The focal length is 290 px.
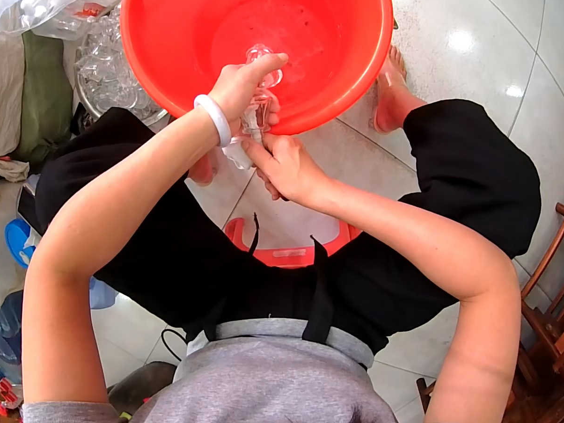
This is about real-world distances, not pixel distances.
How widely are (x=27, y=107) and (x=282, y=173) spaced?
67.2 centimetres

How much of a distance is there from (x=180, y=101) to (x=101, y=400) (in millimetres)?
368

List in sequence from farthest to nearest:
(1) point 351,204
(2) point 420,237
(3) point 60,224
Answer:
(1) point 351,204, (2) point 420,237, (3) point 60,224

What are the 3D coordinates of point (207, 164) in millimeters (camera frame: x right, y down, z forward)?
(-164, -103, 613)

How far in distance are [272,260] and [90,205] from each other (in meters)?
0.382

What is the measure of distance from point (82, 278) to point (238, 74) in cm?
25.5

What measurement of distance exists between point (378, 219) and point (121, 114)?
16.47 inches

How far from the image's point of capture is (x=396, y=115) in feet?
1.684

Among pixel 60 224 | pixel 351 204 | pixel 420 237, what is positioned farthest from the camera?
pixel 351 204

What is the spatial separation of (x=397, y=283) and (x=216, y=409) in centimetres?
27.3

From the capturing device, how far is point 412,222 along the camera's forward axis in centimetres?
25.8

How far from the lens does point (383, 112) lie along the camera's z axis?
0.556 meters

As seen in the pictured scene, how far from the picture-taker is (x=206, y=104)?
0.850 ft

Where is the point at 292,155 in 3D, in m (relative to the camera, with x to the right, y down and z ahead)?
(0.012, -0.059, 0.299)

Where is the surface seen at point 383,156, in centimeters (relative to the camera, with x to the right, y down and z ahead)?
(25.5, -13.0, 67.6)

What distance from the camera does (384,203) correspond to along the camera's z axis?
0.275 m

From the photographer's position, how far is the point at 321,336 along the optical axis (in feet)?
1.076

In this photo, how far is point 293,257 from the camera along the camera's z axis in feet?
1.837

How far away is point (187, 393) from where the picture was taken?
20.8cm

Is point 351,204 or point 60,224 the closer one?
point 60,224

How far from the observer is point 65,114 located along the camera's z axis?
0.581m

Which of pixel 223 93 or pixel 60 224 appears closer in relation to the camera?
pixel 60 224

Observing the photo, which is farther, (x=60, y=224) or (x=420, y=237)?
(x=420, y=237)
